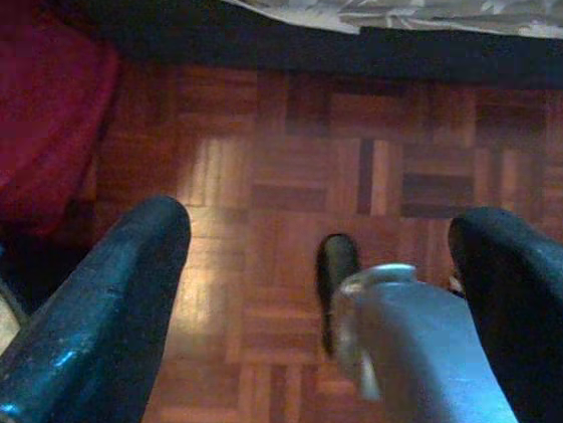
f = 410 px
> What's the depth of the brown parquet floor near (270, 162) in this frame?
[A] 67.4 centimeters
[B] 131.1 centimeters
A
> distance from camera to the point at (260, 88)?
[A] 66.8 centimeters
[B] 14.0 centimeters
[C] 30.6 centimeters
A
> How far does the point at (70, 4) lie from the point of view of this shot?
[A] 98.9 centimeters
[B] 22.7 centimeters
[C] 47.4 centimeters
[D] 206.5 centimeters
C
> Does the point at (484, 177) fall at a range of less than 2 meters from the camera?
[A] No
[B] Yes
B
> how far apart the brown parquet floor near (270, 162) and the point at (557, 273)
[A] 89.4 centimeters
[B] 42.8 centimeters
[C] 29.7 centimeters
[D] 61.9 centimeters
D
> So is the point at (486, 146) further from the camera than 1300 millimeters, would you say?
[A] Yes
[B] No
B
